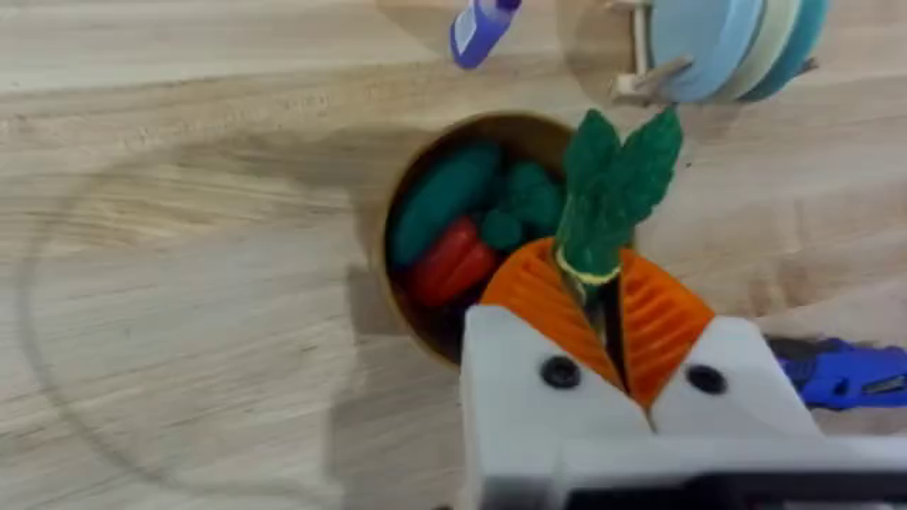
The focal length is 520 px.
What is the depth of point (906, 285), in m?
0.477
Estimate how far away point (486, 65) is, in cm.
38.1
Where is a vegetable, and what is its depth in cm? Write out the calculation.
Location: (458, 262)
Edges: (408, 292), (481, 241)
Apparent span = √((481 − 408)² + (292 − 241)²) = 89 px
True span ≈ 5.1 cm
Depth = focal length × true span / apparent span = 520 × 5.1 / 89 = 29.8 cm
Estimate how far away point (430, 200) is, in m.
0.267
